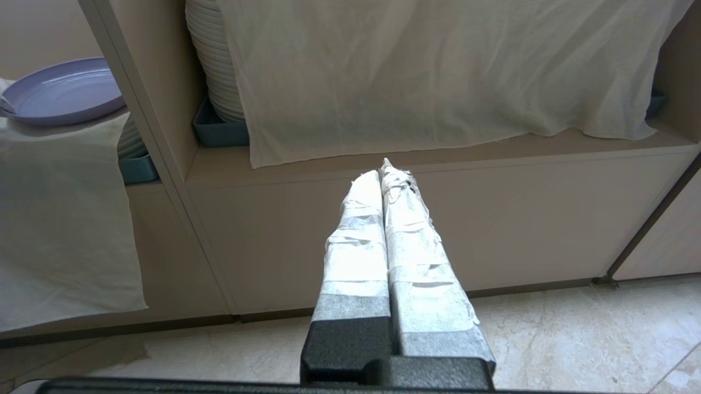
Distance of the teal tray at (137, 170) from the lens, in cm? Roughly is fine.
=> 48
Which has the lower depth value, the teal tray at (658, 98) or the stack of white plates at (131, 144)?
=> stack of white plates
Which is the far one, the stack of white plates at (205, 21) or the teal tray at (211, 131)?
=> teal tray
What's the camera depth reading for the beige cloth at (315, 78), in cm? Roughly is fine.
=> 50
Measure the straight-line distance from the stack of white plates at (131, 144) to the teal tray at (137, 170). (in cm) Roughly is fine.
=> 4
